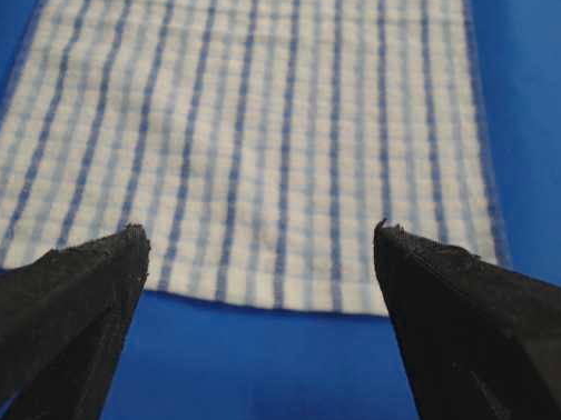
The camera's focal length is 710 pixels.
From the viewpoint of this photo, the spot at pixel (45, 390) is 13 centimeters away.
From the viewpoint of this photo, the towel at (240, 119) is 39 centimeters away.
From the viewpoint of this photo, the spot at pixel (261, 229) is 35 centimeters away.
